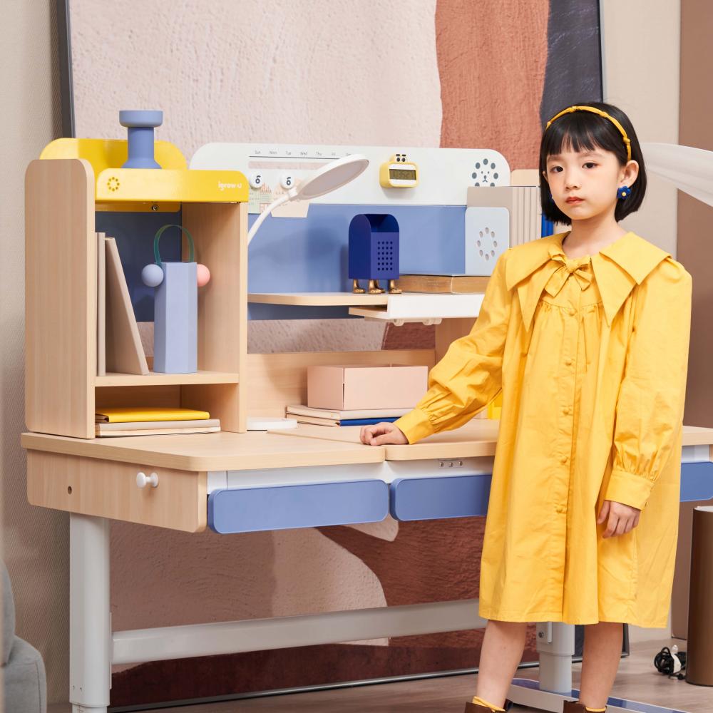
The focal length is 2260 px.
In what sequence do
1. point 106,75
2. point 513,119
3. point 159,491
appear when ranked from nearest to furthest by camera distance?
point 159,491 < point 106,75 < point 513,119

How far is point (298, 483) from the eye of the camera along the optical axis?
11.5ft

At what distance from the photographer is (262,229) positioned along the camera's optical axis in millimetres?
4614

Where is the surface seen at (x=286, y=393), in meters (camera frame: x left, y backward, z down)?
(0.14, -4.60, 0.07)

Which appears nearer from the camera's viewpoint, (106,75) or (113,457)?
(113,457)

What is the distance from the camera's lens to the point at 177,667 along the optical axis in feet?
16.3

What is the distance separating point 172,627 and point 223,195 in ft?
2.68

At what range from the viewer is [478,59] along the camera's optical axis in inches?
217

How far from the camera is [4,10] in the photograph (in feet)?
15.6

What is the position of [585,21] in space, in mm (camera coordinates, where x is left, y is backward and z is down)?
(-580, -5719, -848)

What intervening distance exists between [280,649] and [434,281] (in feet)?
3.38

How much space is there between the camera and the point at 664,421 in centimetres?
350

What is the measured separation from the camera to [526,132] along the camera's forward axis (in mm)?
5630

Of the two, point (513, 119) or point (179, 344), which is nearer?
point (179, 344)

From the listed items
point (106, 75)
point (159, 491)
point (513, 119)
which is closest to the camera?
point (159, 491)

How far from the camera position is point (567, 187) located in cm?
365

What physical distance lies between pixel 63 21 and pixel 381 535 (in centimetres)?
152

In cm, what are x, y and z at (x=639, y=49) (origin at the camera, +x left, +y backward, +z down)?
(-75, -598, -81)

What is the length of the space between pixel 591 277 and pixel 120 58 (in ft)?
4.76

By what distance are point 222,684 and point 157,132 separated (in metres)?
1.24

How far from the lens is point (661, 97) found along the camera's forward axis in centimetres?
606

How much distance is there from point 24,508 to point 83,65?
919mm

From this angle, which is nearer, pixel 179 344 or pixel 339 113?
pixel 179 344
